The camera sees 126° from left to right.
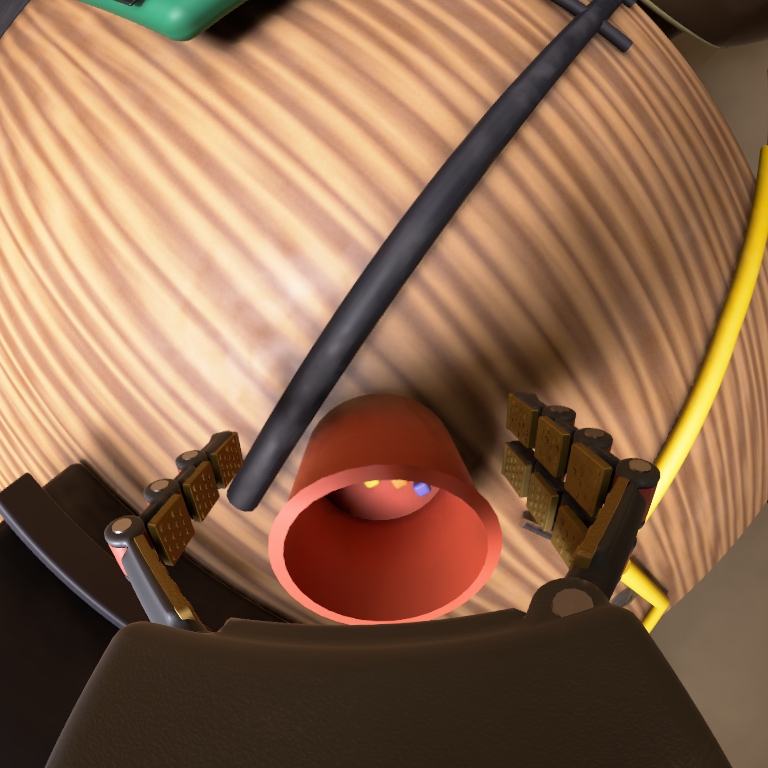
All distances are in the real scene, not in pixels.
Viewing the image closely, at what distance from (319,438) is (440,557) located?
0.102 meters

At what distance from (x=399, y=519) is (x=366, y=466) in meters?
0.135

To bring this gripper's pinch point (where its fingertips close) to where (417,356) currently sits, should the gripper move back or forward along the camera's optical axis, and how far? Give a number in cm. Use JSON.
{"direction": "forward", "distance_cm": 5.5}

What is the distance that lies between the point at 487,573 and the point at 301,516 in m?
0.107

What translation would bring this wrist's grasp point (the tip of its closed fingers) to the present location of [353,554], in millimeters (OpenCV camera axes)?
(-14, 82, 41)

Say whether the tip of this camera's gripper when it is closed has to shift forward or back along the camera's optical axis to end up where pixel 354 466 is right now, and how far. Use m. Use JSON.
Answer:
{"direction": "back", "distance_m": 0.028}

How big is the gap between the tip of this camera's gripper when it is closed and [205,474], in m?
0.079

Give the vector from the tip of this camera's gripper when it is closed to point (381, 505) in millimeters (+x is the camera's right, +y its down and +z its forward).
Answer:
(4, 60, 78)

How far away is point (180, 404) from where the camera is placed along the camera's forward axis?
0.224 m

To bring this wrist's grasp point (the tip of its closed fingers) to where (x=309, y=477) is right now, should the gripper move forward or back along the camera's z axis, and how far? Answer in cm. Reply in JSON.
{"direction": "back", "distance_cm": 1.8}

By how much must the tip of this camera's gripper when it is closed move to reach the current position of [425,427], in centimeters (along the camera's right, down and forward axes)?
(2.8, -0.5, 1.9)

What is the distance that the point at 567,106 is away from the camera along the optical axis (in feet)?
0.563

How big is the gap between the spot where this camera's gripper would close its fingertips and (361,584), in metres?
0.093

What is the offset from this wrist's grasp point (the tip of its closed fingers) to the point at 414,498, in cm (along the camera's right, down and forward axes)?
(2.8, 5.4, 7.7)

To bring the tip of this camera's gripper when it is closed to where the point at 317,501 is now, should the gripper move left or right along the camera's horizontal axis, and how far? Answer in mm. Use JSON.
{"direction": "left", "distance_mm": 39}

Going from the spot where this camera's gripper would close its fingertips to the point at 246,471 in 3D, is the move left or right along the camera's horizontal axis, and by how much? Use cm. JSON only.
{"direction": "left", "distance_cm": 8.8}

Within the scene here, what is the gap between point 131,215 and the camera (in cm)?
18.3

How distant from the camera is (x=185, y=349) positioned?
213mm

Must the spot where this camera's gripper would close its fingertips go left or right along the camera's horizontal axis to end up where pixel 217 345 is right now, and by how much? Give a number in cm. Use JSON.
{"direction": "left", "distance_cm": 10.5}

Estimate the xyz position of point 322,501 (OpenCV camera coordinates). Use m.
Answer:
(-0.043, 0.082, 0.232)
